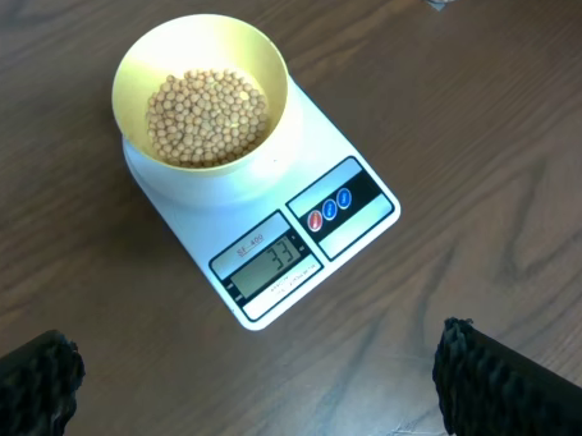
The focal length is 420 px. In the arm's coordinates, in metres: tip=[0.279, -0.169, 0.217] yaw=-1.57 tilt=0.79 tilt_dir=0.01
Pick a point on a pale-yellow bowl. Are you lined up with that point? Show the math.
Pale-yellow bowl: pixel (129, 70)
Going straight down, the gripper lands at: (259, 351)
Gap right in the picture ≈ -0.091 m
Gap up in the picture ≈ 0.184 m
Picture right, in the arm's axes = (cos(yaw), sin(yaw)) = (cos(-1.57), sin(-1.57)) = (0.001, -1.000)
Picture up, in the arm's axes = (-sin(yaw), cos(yaw)) = (1.000, 0.001)
Move = gap right · picture right + gap up · picture up = -0.091 · (0.001, -1.000) + 0.184 · (1.000, 0.001) = (0.184, 0.091) m
Target = tip + move = (0.279, -0.169) + (0.184, 0.091) = (0.463, -0.078) m
Distance to move = √(0.184² + 0.091²) = 0.205 m
Lined up (within 0.02 m)? 0.205 ≥ 0.02, so no
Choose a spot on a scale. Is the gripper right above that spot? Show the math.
Scale: pixel (314, 159)
Going straight down, the gripper lands at: (259, 351)
Gap right in the picture ≈ 0.042 m
Gap up in the picture ≈ 0.144 m
Picture right, in the arm's axes = (cos(yaw), sin(yaw)) = (cos(-1.57), sin(-1.57)) = (0.001, -1.000)
Picture up, in the arm's axes = (-sin(yaw), cos(yaw)) = (1.000, 0.001)
Move = gap right · picture right + gap up · picture up = 0.042 · (0.001, -1.000) + 0.144 · (1.000, 0.001) = (0.144, -0.042) m
Target = tip + move = (0.279, -0.169) + (0.144, -0.042) = (0.423, -0.211) m
Distance to move = √(0.144² + (-0.042)²) = 0.150 m
Lined up (within 0.02 m)? 0.150 ≥ 0.02, so no
